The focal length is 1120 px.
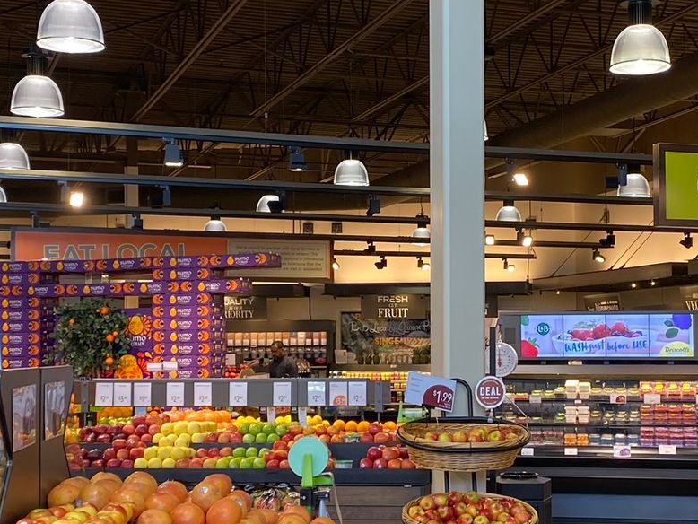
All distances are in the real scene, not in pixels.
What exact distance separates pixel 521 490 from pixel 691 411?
10.4ft

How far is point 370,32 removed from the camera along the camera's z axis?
1277 cm

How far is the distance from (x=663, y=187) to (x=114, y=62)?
1008 centimetres

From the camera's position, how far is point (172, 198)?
20.8 meters

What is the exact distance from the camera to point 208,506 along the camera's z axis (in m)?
4.06

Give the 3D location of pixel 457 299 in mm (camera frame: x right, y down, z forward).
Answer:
(577, 198, 5884)

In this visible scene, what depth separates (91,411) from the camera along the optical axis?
1104 centimetres

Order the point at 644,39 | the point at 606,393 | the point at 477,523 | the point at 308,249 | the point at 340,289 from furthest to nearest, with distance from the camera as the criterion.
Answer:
the point at 340,289, the point at 308,249, the point at 606,393, the point at 644,39, the point at 477,523

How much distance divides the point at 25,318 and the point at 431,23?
10.6 metres

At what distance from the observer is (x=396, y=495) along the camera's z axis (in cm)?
651

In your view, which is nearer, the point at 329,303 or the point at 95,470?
the point at 95,470

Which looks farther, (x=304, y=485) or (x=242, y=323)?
(x=242, y=323)

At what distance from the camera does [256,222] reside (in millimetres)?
23493

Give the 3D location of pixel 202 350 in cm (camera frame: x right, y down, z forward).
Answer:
(-185, 113, 1439)

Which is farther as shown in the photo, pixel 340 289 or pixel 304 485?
pixel 340 289

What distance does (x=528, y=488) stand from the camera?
7595 millimetres

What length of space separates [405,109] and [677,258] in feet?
20.9

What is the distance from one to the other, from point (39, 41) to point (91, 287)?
31.2 feet

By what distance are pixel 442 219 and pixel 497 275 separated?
19.2m

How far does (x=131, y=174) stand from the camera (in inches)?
596

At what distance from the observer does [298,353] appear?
2129cm

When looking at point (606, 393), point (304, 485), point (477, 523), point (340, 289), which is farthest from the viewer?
point (340, 289)

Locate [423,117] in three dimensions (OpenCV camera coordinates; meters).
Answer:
(1.24, -2.37, 18.30)
